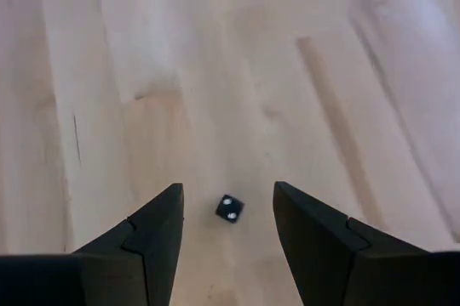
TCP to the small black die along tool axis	2.2 inches
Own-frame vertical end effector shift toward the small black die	down
